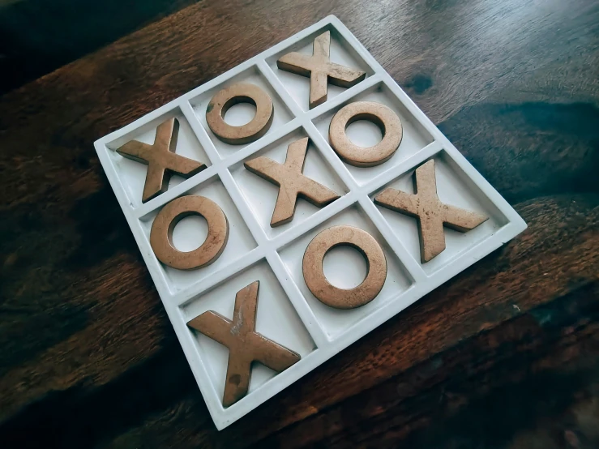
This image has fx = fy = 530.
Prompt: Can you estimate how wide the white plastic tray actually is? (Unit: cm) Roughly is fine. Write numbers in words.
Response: twenty centimetres

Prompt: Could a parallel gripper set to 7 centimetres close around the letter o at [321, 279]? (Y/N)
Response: Y

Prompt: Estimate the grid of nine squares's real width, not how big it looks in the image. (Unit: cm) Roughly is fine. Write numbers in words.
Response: nineteen centimetres

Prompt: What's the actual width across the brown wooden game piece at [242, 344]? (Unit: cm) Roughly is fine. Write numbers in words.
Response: six centimetres

